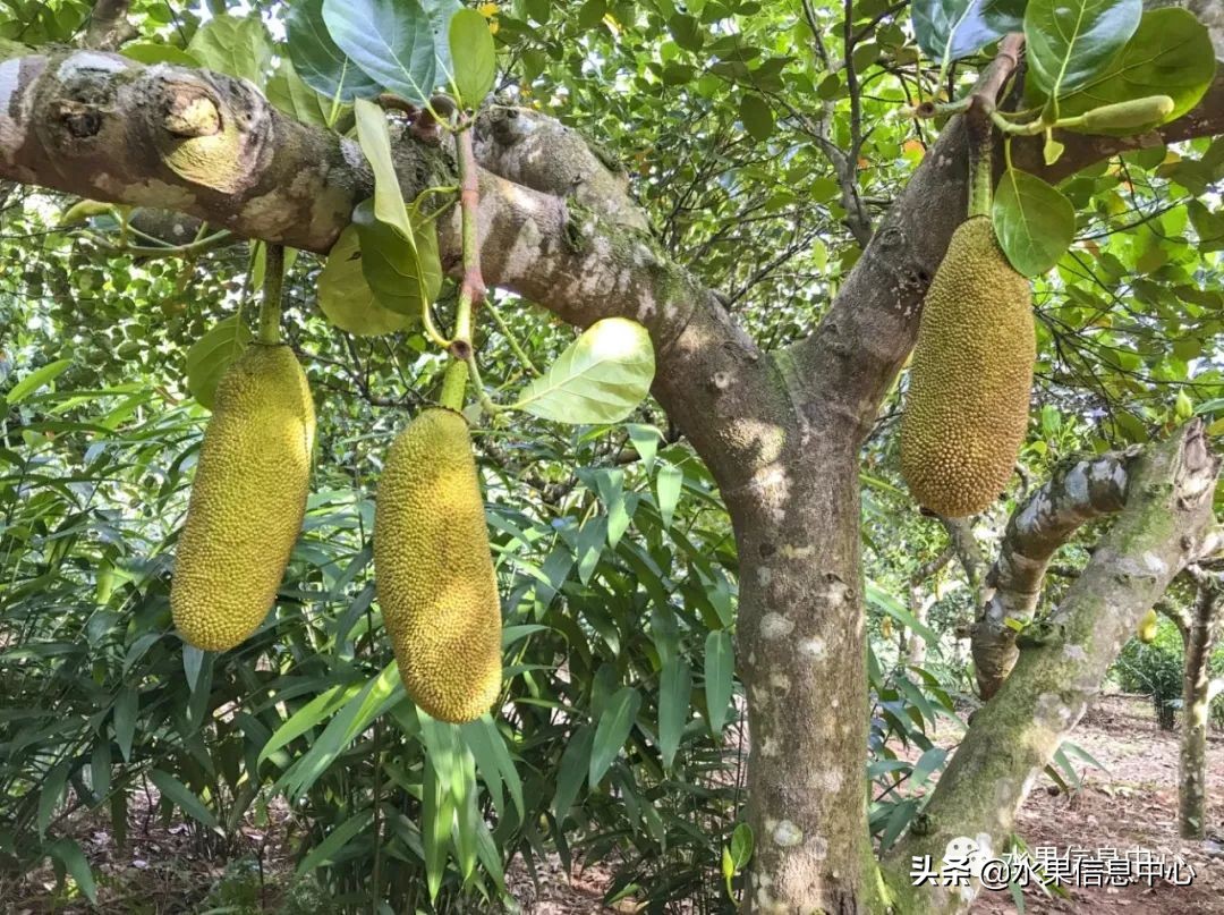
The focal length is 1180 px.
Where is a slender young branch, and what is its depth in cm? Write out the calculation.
Location: (272, 294)
Edge pixels: (269, 344), (275, 245)
Size in pixels = √((275 − 269)² + (344 − 245)²) = 99 px
True size ≈ 11.0 cm
Depth = focal length × true size / size in pixels = 1180 × 11.0 / 99 = 131.1 cm
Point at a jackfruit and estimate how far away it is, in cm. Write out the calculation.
Location: (439, 568)
Edge pixels: (424, 412), (453, 720)
Size in pixels = √((453 − 424)² + (720 − 412)²) = 309 px
True size ≈ 30.1 cm
Depth = focal length × true size / size in pixels = 1180 × 30.1 / 309 = 114.9 cm
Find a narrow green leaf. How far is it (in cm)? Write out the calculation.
Location: (595, 376)
Edge pixels: (532, 413), (651, 341)
Size in pixels = √((651 − 532)² + (413 − 341)²) = 139 px
True size ≈ 13.7 cm
Depth = focal length × true size / size in pixels = 1180 × 13.7 / 139 = 116.3 cm
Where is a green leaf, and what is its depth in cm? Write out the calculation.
Location: (1153, 66)
Edge pixels: (1059, 112), (1210, 39)
Size in pixels = √((1210 − 1059)² + (112 − 39)²) = 168 px
True size ≈ 17.6 cm
Depth = focal length × true size / size in pixels = 1180 × 17.6 / 168 = 123.6 cm
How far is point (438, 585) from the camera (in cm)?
113.7
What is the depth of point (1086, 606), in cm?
190.3
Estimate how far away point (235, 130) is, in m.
1.140
